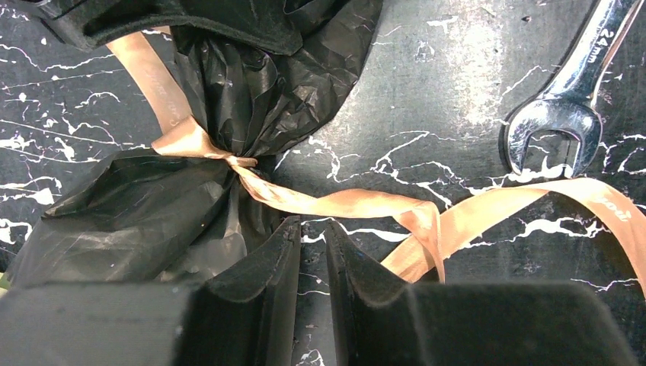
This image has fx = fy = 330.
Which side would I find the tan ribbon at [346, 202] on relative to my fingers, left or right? Right.
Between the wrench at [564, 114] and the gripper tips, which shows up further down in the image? The gripper tips.
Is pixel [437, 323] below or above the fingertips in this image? Below.
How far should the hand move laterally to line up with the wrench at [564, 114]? 140 mm to the right.
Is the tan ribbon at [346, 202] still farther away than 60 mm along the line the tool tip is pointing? No.
